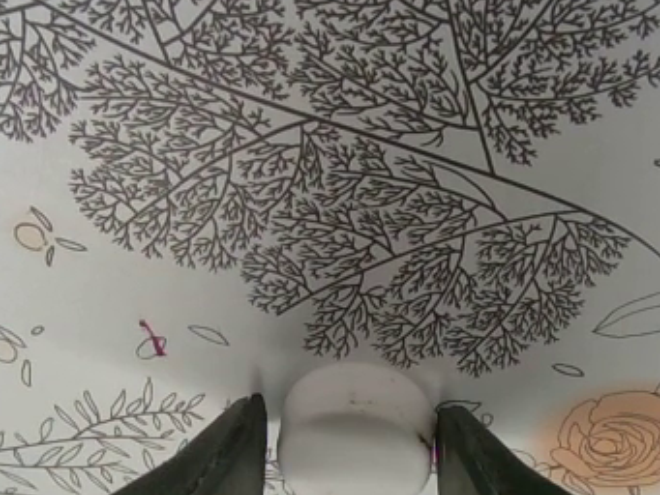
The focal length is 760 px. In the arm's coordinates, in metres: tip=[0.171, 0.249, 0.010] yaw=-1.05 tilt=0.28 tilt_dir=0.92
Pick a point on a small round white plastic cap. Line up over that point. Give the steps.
Small round white plastic cap: pixel (355, 434)
Going straight down, the gripper lands at: (349, 417)
Gap right in the picture ≈ 0.001 m
Gap up in the picture ≈ 0.004 m
Picture right, in the arm's axes = (cos(yaw), sin(yaw)) = (cos(-1.05), sin(-1.05)) = (0.498, -0.867)
Picture up, in the arm's axes = (-sin(yaw), cos(yaw)) = (0.867, 0.498)
Move = gap right × picture right + gap up × picture up = 0.001 × (0.498, -0.867) + 0.004 × (0.867, 0.498) = (0.004, 0.001) m
Goal = tip + move = (0.171, 0.249) + (0.004, 0.001) = (0.175, 0.250) m
Length of the move = √(0.004² + 0.001²) = 0.004 m
Lined up already (within 0.02 m)? 0.004 < 0.02, so yes
